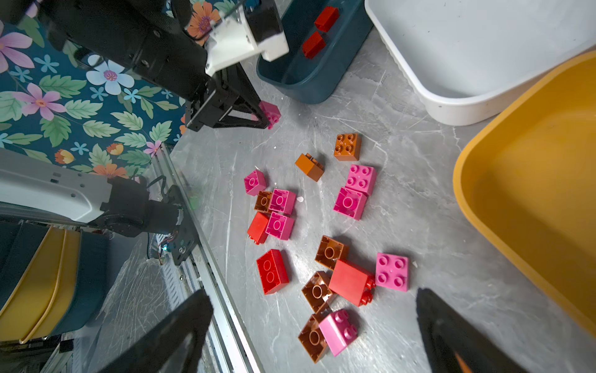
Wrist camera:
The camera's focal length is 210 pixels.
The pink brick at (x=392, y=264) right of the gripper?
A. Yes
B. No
A
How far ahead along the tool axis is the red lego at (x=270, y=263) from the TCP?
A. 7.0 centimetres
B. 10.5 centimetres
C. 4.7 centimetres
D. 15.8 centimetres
D
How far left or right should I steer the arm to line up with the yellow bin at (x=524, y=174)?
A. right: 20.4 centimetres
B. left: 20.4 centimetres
A
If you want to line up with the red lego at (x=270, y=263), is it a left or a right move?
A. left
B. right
A
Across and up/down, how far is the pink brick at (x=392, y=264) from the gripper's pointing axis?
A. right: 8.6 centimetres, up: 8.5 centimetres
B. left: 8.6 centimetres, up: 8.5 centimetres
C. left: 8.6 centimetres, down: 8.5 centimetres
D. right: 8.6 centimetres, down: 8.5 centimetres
D
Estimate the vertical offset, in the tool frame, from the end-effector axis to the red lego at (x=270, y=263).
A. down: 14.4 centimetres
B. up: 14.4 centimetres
A
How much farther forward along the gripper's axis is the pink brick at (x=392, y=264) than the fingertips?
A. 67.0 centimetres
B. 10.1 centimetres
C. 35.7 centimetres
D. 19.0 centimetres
B
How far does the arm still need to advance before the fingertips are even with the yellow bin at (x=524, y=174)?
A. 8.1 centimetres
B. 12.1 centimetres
B
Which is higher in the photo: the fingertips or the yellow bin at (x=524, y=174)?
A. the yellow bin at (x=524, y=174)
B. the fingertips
A
